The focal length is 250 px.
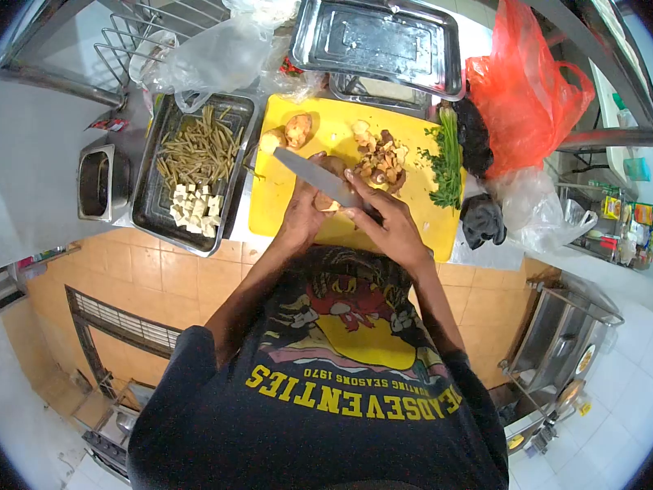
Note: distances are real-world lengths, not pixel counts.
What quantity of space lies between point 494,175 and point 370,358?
465 millimetres

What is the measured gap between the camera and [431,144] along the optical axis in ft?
1.54

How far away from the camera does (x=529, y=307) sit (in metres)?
1.49

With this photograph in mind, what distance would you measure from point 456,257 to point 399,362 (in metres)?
0.38

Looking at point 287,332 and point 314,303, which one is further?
point 314,303

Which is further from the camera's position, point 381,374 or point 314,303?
point 314,303

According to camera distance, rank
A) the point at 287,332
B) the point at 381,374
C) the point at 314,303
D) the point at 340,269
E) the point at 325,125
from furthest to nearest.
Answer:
the point at 325,125 > the point at 340,269 > the point at 314,303 > the point at 287,332 > the point at 381,374

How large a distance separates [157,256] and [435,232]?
1.65 m

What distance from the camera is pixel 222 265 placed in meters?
1.48

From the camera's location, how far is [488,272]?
143.2 cm

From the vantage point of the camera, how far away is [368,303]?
1.158ft

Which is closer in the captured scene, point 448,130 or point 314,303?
point 314,303

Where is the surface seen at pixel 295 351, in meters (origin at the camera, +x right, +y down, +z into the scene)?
(-0.032, 0.111, 0.246)

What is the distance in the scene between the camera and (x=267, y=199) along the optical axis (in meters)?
0.49

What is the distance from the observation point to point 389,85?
44.5 centimetres

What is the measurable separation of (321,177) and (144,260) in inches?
63.61

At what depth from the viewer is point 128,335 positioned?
5.164 ft

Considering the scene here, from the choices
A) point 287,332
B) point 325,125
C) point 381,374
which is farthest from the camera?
point 325,125

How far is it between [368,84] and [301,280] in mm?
422

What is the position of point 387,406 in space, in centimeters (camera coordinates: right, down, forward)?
(5.7, 15.1, 19.4)

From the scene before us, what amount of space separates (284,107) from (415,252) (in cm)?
37.1

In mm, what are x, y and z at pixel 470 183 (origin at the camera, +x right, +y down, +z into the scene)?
(341, -146, 511)

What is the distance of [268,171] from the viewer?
0.47 m
